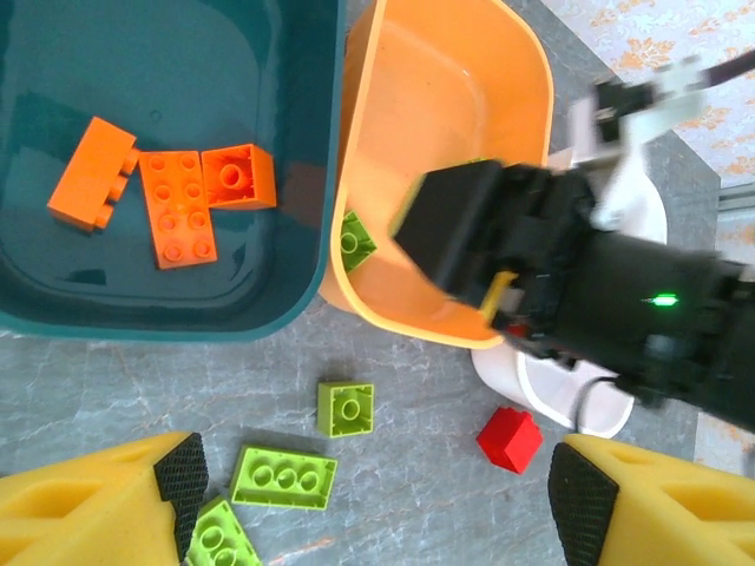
Work out which of the green lego at (345,401) and the orange lego at (106,156) is closer to the camera. Return JSON.
Answer: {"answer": "orange lego"}
how far away is the red lego at (510,439) from the orange lego at (106,156)
Report lengths in inches. Return JSON.
Answer: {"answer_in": 13.3}
how long is the orange lego at (106,156) actually, not in the image
Report lengths in inches. Return JSON.
Answer: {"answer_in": 2.0}
